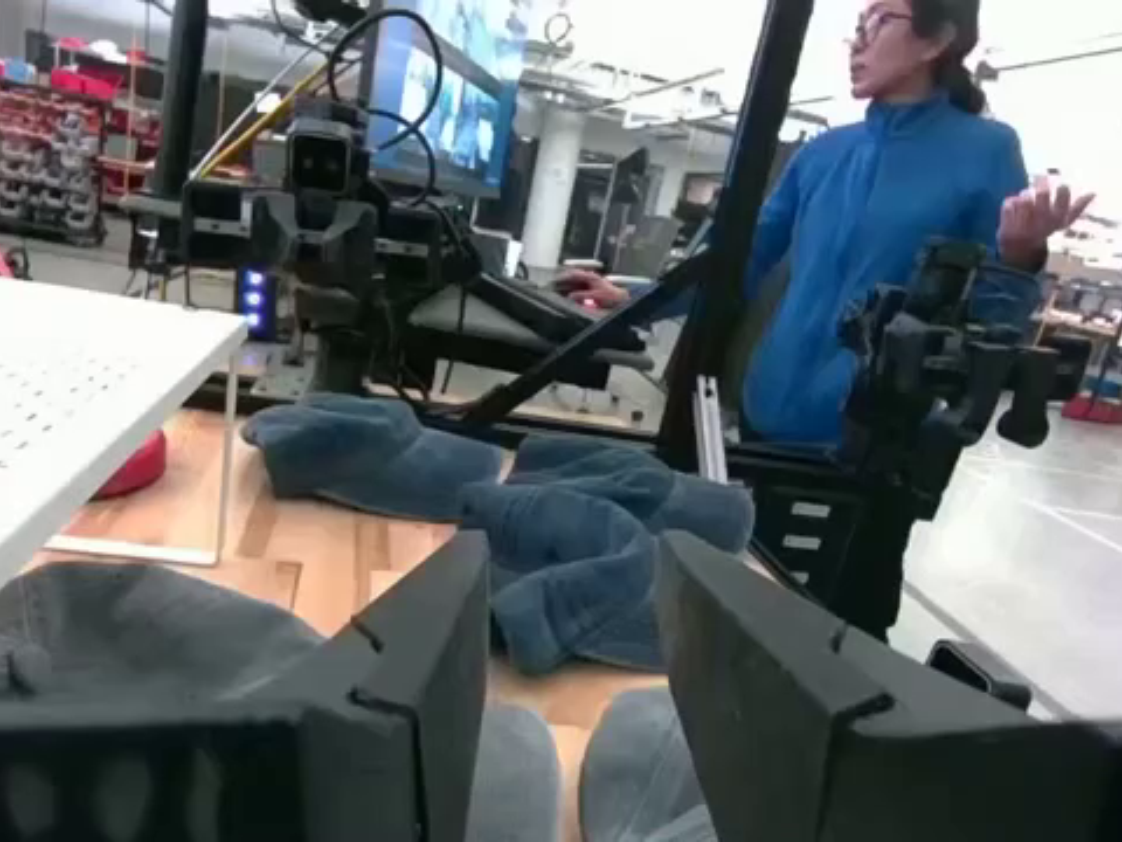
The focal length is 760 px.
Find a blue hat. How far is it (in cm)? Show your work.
Position in the image: (351, 454)
Edge pixels: (362, 509), (381, 400)
Span in pixels = sqrt((381 - 362)**2 + (509 - 400)**2) = 111 px
True span ~ 7.8 cm
Distance from the camera = focal length * true span / span in pixels = 760 * 7.8 / 111 = 53.4 cm
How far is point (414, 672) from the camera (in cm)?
6.5
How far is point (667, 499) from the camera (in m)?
0.485
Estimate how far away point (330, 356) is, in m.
0.724
